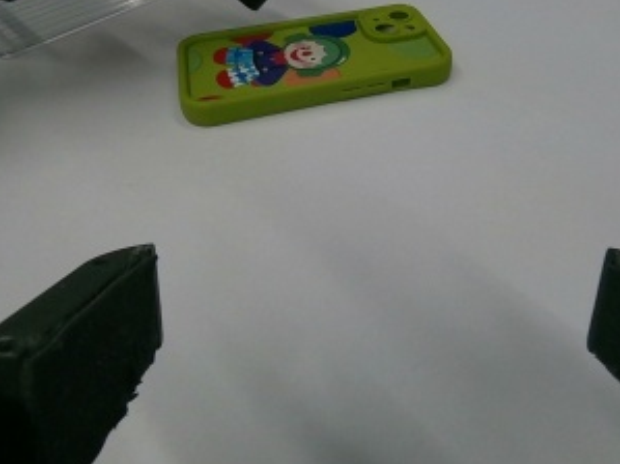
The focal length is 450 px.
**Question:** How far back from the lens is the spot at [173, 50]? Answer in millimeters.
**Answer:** 293 millimeters

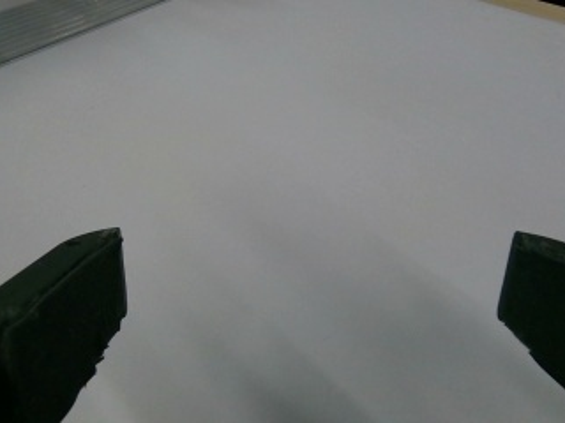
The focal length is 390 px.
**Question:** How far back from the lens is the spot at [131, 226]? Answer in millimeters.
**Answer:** 192 millimeters

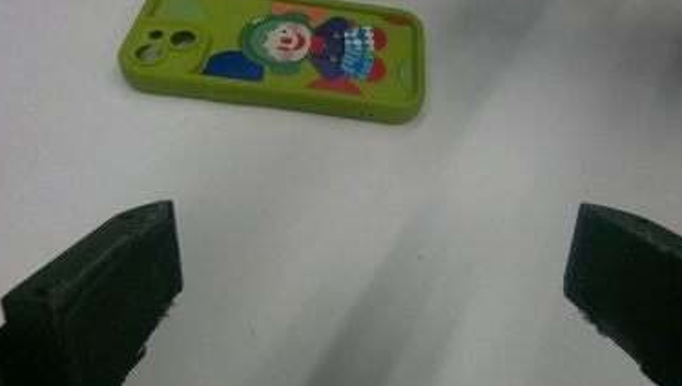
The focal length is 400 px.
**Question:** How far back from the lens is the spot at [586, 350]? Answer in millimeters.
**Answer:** 155 millimeters

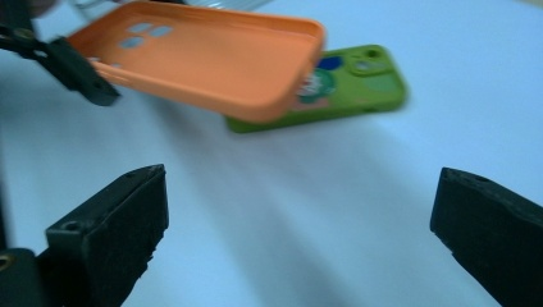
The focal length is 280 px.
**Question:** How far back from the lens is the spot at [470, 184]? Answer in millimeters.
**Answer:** 74 millimeters

